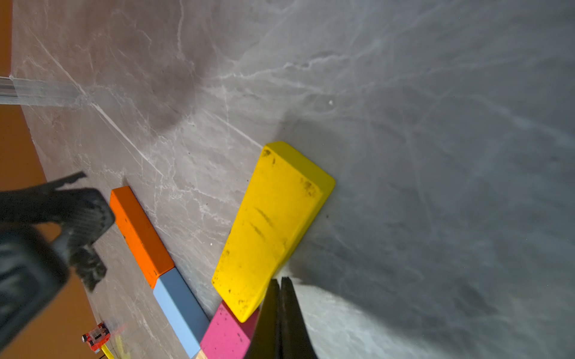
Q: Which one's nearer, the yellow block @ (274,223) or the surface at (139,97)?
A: the yellow block @ (274,223)
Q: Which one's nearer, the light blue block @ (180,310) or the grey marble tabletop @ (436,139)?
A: the grey marble tabletop
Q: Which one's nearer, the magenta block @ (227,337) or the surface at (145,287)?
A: the magenta block @ (227,337)
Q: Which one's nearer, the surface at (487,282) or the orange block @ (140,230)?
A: the surface at (487,282)
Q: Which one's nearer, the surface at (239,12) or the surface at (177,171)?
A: the surface at (239,12)
